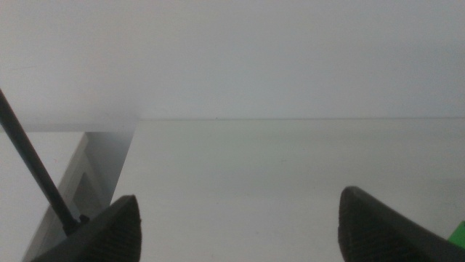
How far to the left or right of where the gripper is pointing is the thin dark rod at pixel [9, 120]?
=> left: 26.4 centimetres
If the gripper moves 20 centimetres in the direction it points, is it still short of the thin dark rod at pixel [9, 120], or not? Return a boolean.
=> true
